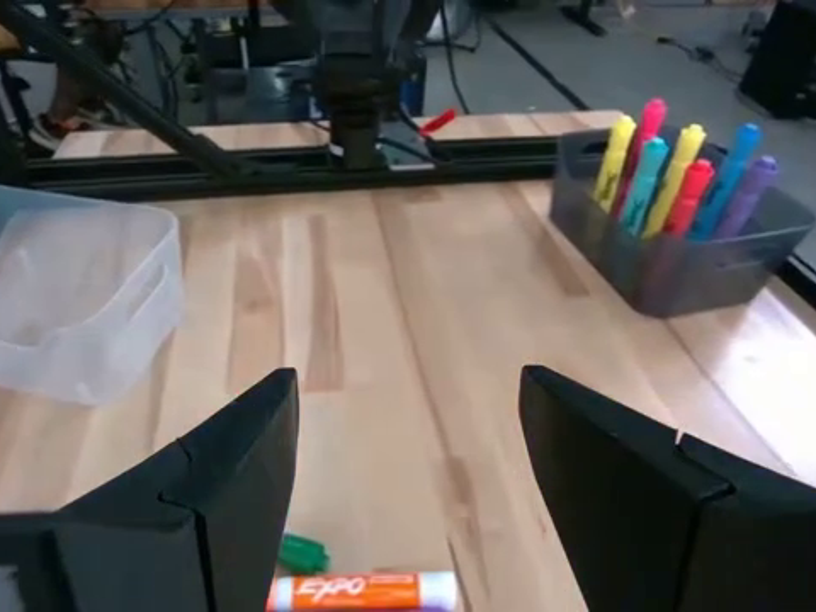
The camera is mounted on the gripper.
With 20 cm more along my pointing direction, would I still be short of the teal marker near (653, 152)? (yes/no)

Yes

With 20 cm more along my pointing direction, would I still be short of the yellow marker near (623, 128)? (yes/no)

Yes

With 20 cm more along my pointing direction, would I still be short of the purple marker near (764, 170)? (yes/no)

Yes

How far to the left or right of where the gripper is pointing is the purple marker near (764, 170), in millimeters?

right 284

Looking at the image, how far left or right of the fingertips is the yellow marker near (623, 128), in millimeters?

right 203

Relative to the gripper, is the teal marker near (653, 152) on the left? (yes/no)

No

